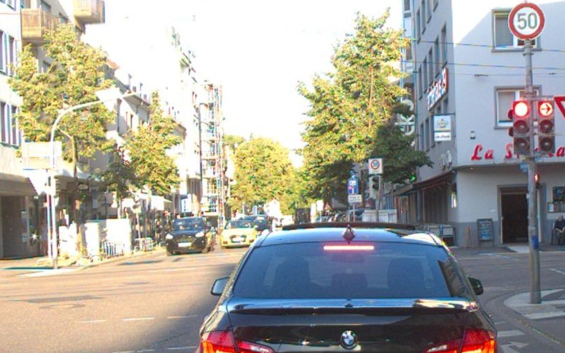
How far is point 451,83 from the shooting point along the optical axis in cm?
4803

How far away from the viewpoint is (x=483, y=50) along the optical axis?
46.7 m

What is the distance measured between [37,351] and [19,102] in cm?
4195

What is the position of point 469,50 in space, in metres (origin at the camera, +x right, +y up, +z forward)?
(7.84, 5.02, 46.71)

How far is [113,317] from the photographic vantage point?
1775 cm

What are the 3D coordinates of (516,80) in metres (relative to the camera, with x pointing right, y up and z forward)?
(9.82, 3.87, 46.57)

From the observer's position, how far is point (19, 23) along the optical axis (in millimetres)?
54434

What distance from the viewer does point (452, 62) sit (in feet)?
155

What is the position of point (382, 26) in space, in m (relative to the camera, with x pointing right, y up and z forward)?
(4.49, 6.47, 50.59)

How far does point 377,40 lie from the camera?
4998cm

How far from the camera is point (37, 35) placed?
54.8 metres

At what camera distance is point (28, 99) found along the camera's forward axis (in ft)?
151

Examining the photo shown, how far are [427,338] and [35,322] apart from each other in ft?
41.3

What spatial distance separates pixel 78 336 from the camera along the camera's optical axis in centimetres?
1506

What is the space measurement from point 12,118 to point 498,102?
22.1 metres

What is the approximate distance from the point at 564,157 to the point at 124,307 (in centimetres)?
3086
